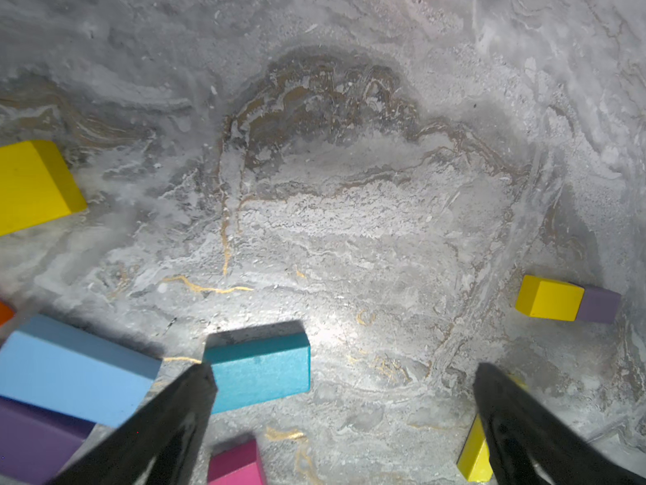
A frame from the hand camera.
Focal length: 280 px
What's the z-distance of the purple block at (601, 300) from the camera?
I'd say 25.5 cm.
you're the gripper. is the rectangular teal wooden block at (260, 370) less than 20 cm from your fingertips?
yes
What translation, sideways and vertical only, points the jaws at the yellow block at (15, 190)?
13.0 cm to the left and 5.0 cm up should do it.
would 2.6 cm of forward travel leave the gripper short of the yellow block at (15, 190)
yes
How far do I need to slide sideways to line up with the purple block at (601, 300)?
About 23.8 cm to the right.
